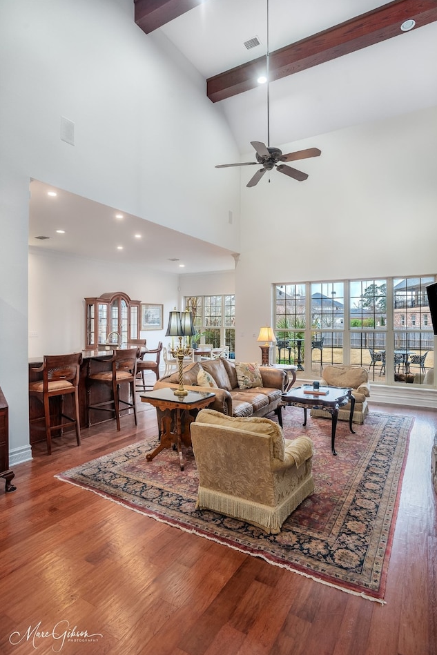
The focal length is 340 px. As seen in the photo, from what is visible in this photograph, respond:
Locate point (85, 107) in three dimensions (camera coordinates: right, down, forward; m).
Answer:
(-1.62, -2.70, 4.22)

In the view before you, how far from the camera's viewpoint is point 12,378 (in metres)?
3.52

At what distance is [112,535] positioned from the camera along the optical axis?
2338 millimetres

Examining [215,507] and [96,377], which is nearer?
[215,507]

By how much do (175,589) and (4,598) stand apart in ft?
2.93

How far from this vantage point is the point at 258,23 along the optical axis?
16.8 ft

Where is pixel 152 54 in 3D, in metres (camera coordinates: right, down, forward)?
(-1.00, -4.17, 5.25)

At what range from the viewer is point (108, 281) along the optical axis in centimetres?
874

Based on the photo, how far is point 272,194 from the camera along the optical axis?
7528 millimetres

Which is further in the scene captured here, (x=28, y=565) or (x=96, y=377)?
(x=96, y=377)

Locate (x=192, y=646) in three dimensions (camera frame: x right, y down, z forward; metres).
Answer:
(-0.12, 1.44, 1.54)

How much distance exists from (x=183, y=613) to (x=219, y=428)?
101 cm

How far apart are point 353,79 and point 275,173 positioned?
2062 millimetres

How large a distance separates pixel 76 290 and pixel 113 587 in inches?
276

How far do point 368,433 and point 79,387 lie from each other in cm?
393

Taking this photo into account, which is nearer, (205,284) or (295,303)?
(295,303)

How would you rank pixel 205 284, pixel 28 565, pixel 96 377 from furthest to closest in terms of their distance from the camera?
pixel 205 284 → pixel 96 377 → pixel 28 565

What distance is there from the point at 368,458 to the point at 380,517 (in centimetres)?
117

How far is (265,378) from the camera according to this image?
550cm

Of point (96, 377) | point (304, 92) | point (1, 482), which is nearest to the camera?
point (1, 482)

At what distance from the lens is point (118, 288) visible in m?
9.03

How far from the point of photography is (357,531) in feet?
7.88

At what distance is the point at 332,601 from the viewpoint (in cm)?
179
